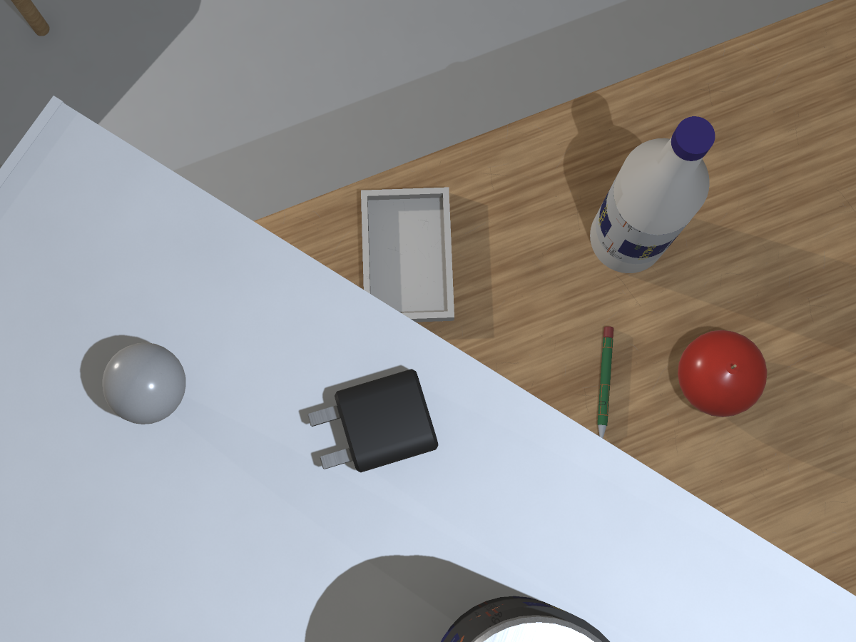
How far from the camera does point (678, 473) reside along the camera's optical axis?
1163mm

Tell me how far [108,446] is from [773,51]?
2.932ft

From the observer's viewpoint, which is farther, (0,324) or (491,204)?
(491,204)

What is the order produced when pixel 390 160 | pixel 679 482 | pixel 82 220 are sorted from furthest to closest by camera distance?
pixel 390 160 > pixel 679 482 > pixel 82 220

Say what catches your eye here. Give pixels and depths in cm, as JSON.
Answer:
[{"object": "bottle", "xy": [653, 197], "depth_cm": 99.5}, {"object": "pen", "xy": [605, 379], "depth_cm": 117.0}]

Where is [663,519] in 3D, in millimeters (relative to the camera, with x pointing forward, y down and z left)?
(597, 99, -117)

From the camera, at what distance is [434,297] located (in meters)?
1.191

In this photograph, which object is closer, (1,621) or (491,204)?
(1,621)

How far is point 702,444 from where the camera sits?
1168 mm

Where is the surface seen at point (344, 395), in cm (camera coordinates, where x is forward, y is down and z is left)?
(59.0, 3.7, 4.1)

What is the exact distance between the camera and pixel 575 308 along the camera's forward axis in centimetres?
119.3

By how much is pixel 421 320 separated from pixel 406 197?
12.6 centimetres

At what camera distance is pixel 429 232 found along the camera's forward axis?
1203mm

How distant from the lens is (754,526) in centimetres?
115.4

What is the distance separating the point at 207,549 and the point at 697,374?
2.091ft

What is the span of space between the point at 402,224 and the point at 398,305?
0.083 m

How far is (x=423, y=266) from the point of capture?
1.196 m

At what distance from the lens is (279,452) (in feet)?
1.973
